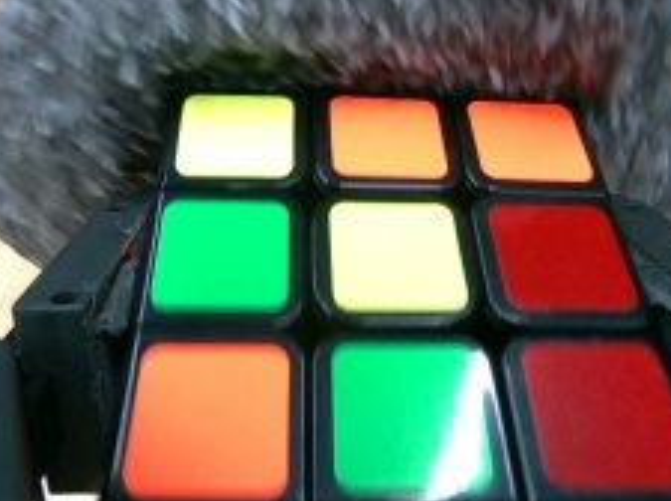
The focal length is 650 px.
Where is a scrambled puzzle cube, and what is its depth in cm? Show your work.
Position in the image: (392, 296)
Edges: (132, 350), (660, 350)
Size in the image = 660 - 132 = 528 px
Actual size ≈ 5.9 cm
Distance = focal length × actual size / size in the image = 650 × 5.9 / 528 = 7.3 cm
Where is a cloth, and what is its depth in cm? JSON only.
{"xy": [332, 28], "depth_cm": 10.1}
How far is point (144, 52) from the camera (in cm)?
10.0
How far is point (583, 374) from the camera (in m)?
0.070
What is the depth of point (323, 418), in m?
0.066
